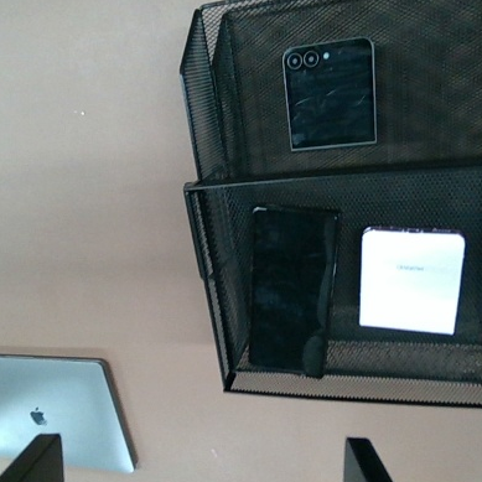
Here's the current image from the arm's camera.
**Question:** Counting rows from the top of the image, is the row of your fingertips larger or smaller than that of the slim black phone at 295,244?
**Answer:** Larger

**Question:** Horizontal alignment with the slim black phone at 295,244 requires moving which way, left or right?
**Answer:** Right

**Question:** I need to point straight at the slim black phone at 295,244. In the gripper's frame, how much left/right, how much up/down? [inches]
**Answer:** 2.3in right; 2.2in up

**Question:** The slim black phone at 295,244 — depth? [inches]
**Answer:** Approx. 15.5in

